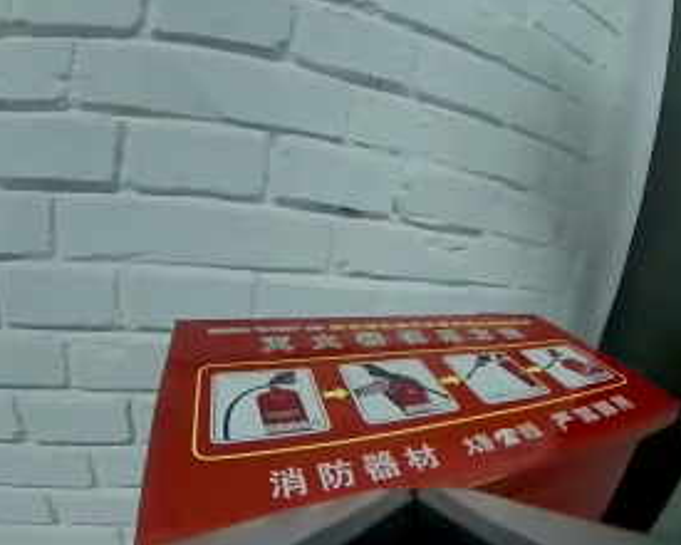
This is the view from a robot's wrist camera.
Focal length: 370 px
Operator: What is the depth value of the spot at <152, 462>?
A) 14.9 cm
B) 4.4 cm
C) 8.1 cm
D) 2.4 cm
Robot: A
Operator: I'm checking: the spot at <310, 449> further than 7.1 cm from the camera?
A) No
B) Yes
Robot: B
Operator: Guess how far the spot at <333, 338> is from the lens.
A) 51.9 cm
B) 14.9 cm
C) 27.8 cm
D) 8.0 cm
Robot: C
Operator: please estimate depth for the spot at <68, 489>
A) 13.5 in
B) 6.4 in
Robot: A
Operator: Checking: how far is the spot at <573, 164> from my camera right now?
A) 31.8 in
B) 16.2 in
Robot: B
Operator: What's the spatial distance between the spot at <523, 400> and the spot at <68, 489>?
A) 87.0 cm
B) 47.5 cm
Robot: B
